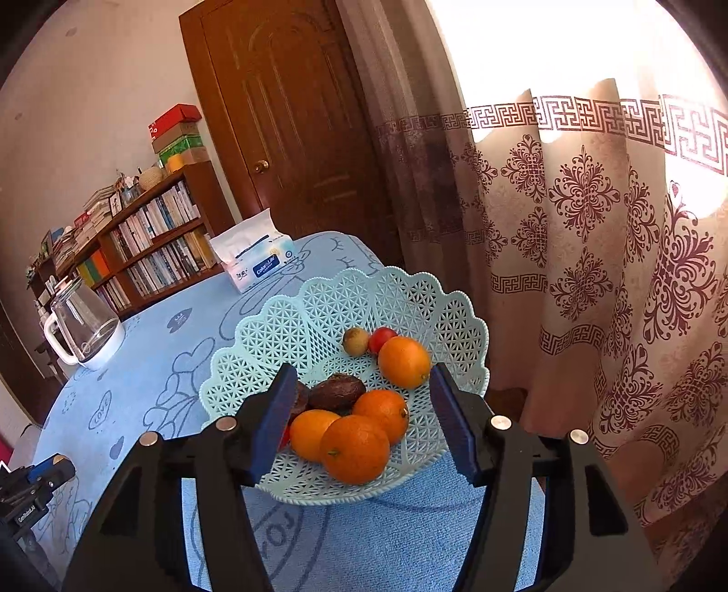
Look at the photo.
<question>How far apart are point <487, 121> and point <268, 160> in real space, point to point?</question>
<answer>~1099 millimetres</answer>
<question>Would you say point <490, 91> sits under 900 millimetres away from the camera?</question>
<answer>yes</answer>
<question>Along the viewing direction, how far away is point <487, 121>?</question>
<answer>~438 millimetres</answer>
